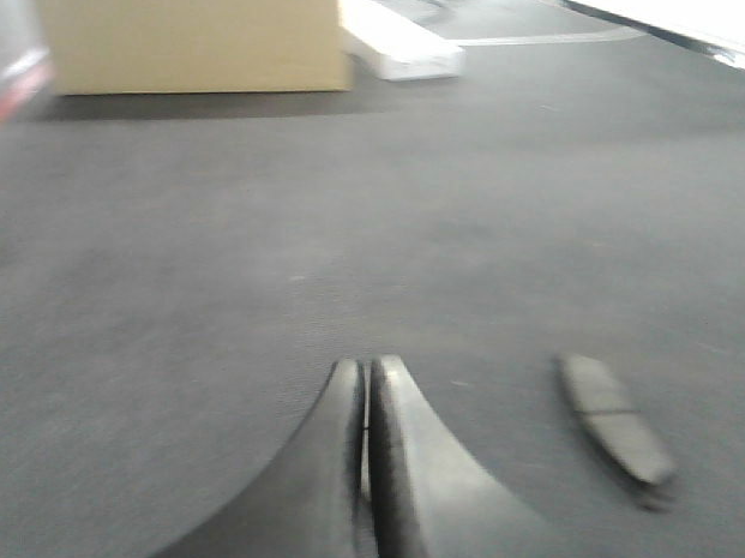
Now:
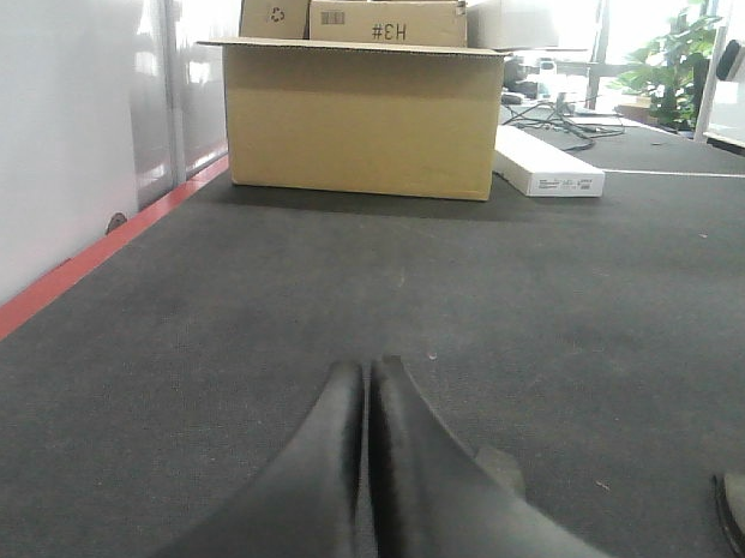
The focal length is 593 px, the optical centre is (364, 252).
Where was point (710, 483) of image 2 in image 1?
[553, 365]
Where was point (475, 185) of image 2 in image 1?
[329, 74]
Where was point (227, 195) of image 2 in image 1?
[54, 110]
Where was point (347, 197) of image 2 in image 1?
[195, 99]
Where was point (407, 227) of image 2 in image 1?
[264, 129]
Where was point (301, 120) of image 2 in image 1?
[126, 13]
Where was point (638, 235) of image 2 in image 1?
[492, 115]
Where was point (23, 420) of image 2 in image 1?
out of view
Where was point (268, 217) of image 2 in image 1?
[105, 133]
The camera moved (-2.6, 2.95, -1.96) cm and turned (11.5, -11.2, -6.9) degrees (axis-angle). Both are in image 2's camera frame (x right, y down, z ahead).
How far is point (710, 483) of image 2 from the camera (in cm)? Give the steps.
In image 1: (553, 365)
Lens distortion: small
With the camera's turn undone = (553, 365) rotated by (-11.5, 11.2, 6.9) degrees = (684, 546)
Shift in y = 546 - 483 = 63 px
Pixels from centre = 546 - 252 = 294 px
Depth = (focal length × move down - pixels from centre × move ahead) / shift = (593 × 2.95 - 294 × (-1.96)) / 63 = (1749.35 - (-576.24)) / 63 = 2325.59 / 63 = 36.9 cm
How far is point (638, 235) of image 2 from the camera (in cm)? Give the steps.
In image 1: (492, 115)
Lens distortion: small
With the camera's turn undone = (492, 115) rotated by (-11.5, 11.2, 6.9) degrees = (625, 256)
Shift in y = 256 - 235 = 21 px
Pixels from centre = 256 - 252 = 4 px
Depth = (focal length × move down - pixels from centre × move ahead) / shift = (593 × 2.95 - 4 × (-1.96)) / 21 = (1749.35 - (-7.84)) / 21 = 1757.19 / 21 = 83.7 cm
